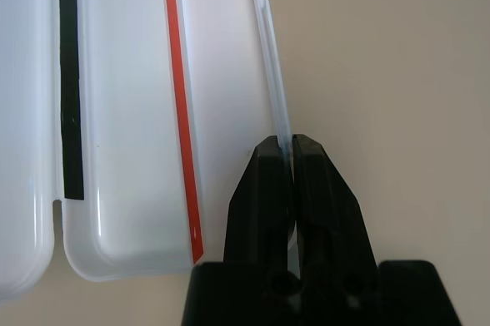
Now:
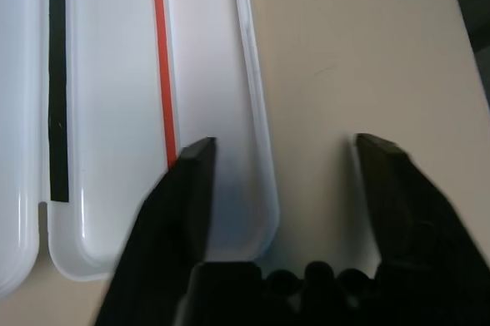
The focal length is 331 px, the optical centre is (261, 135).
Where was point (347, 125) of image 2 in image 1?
out of view
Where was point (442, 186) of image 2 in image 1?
out of view
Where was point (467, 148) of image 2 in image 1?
out of view
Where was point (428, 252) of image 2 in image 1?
on the gripper
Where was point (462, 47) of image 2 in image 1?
out of view
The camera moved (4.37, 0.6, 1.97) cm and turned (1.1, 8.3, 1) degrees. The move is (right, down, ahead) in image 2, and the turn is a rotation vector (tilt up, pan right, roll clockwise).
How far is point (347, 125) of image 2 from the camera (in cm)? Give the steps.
In image 1: out of view, so can't triangulate
Depth ~ 13.1 cm
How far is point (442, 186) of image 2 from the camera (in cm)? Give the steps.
In image 1: out of view, so can't triangulate
Depth ~ 12.3 cm
